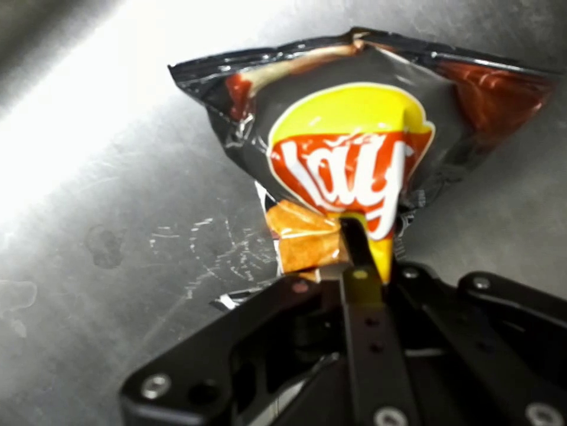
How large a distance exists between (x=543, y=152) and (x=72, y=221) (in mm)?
224

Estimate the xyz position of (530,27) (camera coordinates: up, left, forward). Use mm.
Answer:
(75, -100, 173)

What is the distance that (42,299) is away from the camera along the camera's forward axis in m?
0.23

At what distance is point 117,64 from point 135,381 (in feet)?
0.49

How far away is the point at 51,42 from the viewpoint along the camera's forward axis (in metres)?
0.19

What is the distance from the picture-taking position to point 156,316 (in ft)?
0.76

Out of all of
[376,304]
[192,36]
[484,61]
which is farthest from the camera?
[192,36]

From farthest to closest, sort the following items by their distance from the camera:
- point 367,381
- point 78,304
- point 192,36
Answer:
point 78,304
point 192,36
point 367,381

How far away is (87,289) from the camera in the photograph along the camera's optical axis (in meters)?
0.23

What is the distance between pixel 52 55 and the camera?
0.621 feet

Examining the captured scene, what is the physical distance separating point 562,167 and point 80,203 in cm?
22.5

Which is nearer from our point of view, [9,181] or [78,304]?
[9,181]

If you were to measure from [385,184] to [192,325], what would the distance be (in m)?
0.15

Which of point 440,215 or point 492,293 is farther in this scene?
point 440,215

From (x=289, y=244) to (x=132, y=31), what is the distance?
0.12m

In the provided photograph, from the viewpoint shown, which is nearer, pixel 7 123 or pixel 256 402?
pixel 256 402

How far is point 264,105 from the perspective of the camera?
140 mm

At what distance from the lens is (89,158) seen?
205 millimetres

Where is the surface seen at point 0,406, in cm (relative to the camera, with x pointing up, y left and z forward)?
(-11.4, 16.7, 25.5)

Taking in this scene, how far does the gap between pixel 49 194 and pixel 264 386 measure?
162 mm

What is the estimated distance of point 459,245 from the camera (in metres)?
0.21

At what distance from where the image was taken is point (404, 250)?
210 mm

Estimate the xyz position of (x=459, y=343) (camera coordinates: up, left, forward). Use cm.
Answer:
(-2.7, -3.6, 8.8)
